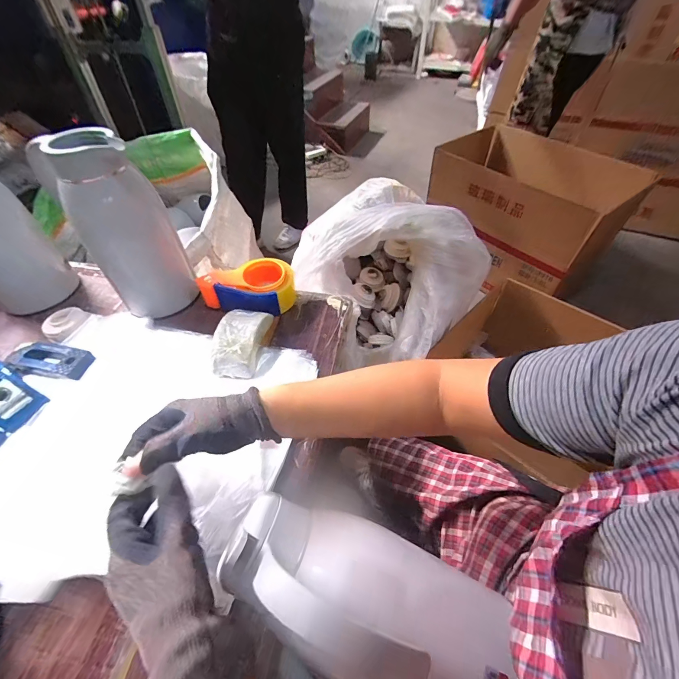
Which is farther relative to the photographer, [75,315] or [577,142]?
[577,142]

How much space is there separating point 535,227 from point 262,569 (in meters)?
1.489

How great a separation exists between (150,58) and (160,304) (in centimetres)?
186.7

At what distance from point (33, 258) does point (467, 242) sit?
0.869 m

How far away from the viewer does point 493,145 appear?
66.17 inches

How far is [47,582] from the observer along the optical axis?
1.153 ft

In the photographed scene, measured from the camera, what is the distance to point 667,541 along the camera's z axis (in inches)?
7.31

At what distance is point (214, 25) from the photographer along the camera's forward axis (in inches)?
48.16

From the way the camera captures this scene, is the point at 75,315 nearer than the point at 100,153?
No

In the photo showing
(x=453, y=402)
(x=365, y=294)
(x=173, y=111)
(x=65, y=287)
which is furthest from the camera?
(x=173, y=111)

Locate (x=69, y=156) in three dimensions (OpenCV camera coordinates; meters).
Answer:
(-0.351, -0.238, 0.433)

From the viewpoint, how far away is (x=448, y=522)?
537 millimetres

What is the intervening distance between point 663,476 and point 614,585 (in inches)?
3.10

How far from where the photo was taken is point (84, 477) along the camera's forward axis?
431 mm

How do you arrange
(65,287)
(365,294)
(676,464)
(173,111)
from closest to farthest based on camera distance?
1. (676,464)
2. (65,287)
3. (365,294)
4. (173,111)

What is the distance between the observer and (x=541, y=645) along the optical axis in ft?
0.766

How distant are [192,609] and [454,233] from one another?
768 millimetres

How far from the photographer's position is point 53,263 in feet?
2.119

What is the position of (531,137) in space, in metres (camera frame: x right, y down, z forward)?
(0.974, -1.022, 1.688)

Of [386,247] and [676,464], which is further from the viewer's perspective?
[386,247]

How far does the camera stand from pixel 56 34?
5.560ft

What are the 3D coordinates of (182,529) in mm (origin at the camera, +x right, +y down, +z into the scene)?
(-123, 150, 262)

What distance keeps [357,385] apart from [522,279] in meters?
1.414
